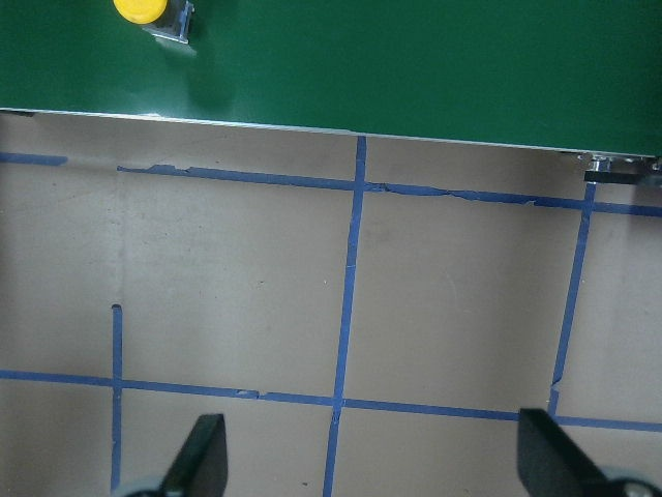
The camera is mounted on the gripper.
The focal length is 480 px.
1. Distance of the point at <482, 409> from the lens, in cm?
Approximately 53.6 centimeters.
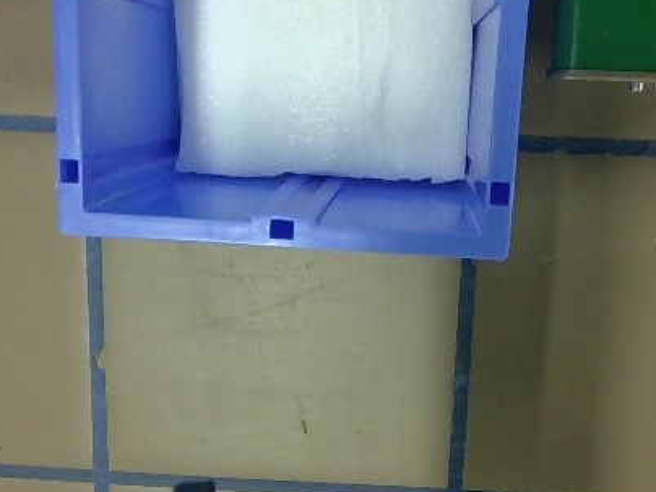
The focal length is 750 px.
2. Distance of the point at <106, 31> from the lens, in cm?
Approximately 35.5 centimeters.
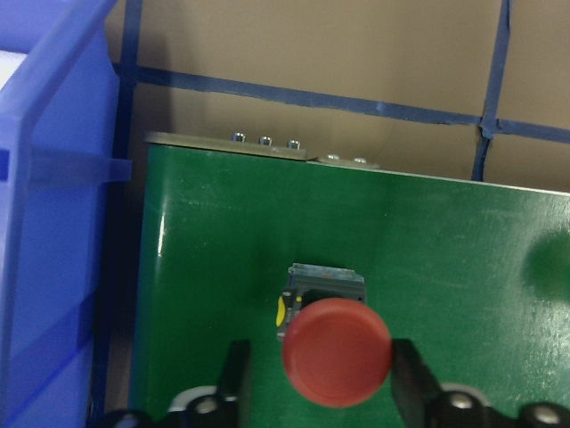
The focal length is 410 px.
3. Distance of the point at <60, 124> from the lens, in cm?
Approximately 17.5 centimeters.
